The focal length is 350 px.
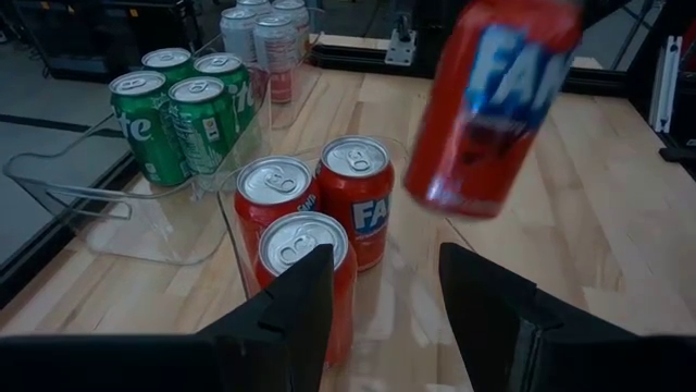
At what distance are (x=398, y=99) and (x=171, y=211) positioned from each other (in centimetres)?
40.4

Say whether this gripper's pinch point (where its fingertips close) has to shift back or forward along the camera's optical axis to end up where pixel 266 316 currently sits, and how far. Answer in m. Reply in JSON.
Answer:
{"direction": "back", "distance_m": 0.046}

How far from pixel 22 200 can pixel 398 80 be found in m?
1.945

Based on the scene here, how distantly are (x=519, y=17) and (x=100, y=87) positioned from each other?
310.9cm

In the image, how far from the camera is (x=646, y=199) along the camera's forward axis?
0.438 m

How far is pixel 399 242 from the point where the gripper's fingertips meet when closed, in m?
0.278

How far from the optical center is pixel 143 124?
1.205 feet

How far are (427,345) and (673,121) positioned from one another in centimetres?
59.4

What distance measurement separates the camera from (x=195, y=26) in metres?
2.342

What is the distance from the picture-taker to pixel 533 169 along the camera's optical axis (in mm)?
479

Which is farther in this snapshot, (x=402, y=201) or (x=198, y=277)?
(x=402, y=201)

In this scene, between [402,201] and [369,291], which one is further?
[402,201]

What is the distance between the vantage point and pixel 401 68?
0.673 meters

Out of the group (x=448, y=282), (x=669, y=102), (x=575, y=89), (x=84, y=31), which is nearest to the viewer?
(x=448, y=282)

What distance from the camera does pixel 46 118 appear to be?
2.220m

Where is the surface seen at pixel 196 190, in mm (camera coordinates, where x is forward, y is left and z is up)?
(431, 189, 12)

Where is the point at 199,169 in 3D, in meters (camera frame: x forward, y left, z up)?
(0.398, 0.171, 0.034)

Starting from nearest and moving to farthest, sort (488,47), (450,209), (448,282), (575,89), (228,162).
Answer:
(448,282) < (488,47) < (450,209) < (228,162) < (575,89)

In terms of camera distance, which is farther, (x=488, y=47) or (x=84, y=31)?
(x=84, y=31)

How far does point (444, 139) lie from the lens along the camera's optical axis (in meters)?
0.196

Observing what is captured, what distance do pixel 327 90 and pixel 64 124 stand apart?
7.702 ft

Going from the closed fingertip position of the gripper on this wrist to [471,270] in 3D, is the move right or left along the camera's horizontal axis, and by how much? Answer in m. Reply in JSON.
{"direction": "right", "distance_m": 0.019}

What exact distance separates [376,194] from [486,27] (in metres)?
0.138

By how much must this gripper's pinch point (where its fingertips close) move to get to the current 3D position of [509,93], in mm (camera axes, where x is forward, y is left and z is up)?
(68, -70, 73)

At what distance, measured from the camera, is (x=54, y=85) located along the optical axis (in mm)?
2539

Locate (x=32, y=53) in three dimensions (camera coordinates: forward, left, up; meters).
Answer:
(2.904, 2.651, 1.212)

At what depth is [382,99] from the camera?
24.12 inches
